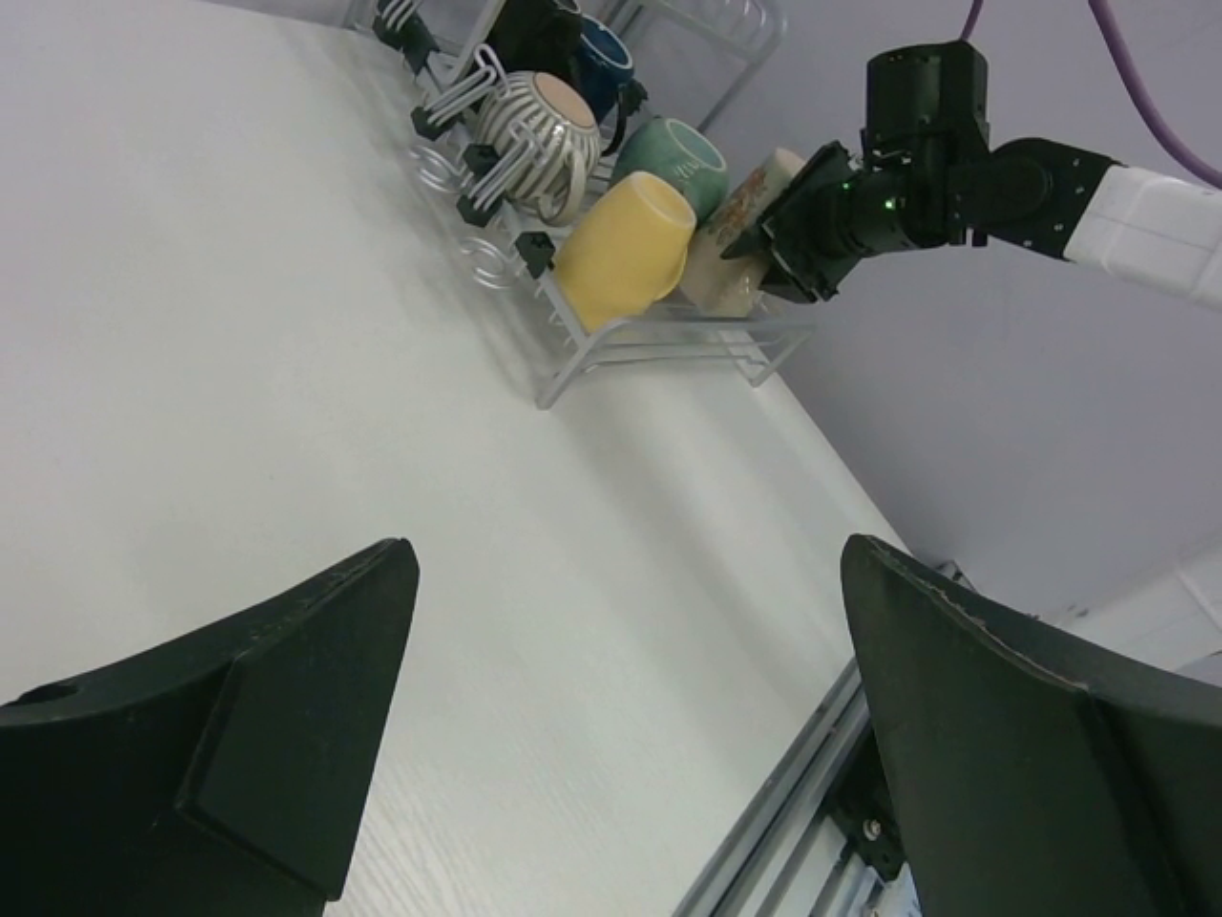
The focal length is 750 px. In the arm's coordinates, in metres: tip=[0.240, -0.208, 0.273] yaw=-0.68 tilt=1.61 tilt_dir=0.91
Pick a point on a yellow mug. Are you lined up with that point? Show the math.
Yellow mug: pixel (621, 258)
Spot straight below the gripper: (269, 850)
Error right in the image ~ 0.091 m
Error up in the image ~ 0.369 m
Image right, in the arm's axes = (cos(yaw), sin(yaw)) = (cos(-0.68), sin(-0.68)) = (0.778, -0.629)
Image up, in the arm's axes = (-sin(yaw), cos(yaw)) = (0.629, 0.778)
Move = error right * image right + error up * image up = 0.091 * (0.778, -0.629) + 0.369 * (0.629, 0.778) = (0.303, 0.230) m
Goal = tip + move = (0.240, -0.208) + (0.303, 0.230) = (0.543, 0.022) m
Distance to move = sqrt(0.303**2 + 0.230**2) = 0.380 m
Lined up (within 0.02 m)? 0.380 >= 0.02, so no
